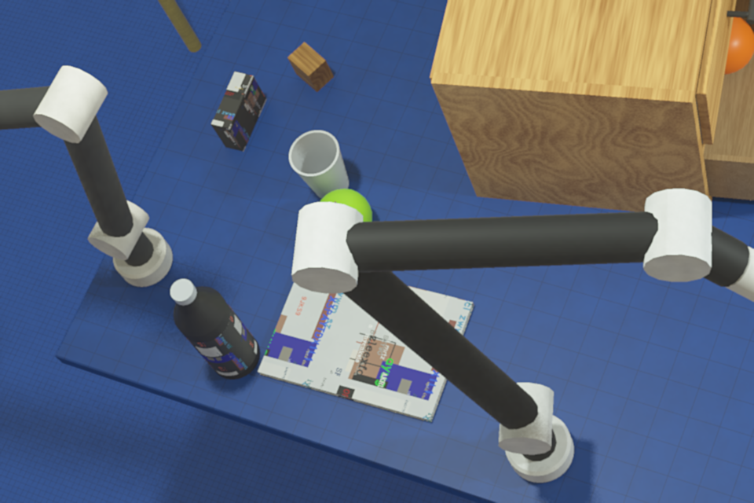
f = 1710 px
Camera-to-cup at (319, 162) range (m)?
2.39 m
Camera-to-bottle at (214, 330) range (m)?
2.17 m
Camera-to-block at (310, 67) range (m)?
2.44 m
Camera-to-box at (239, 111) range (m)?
2.42 m
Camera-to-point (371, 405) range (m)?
2.24 m
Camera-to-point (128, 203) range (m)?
2.30 m
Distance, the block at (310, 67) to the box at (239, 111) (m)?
0.12 m
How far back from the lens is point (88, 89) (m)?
1.92 m
